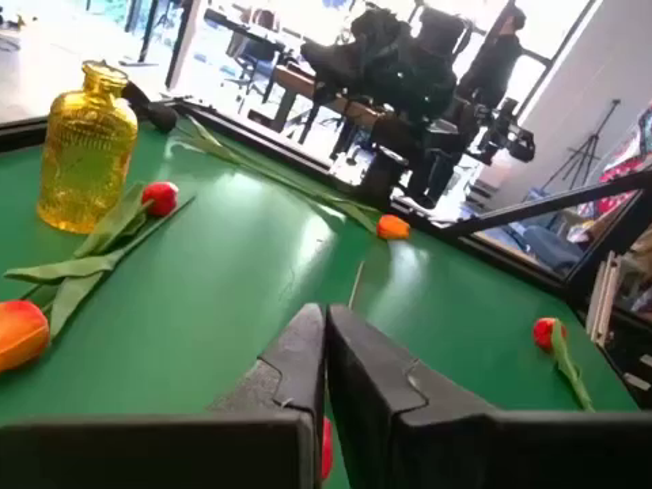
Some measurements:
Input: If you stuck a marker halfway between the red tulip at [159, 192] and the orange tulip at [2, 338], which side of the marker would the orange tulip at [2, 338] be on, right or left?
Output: left
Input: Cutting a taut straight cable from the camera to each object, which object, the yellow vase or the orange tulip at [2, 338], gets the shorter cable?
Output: the orange tulip
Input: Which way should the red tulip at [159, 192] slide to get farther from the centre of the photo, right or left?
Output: left
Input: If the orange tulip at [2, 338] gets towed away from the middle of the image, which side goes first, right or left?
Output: left
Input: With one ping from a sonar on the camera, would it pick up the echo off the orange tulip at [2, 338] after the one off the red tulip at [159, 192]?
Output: no
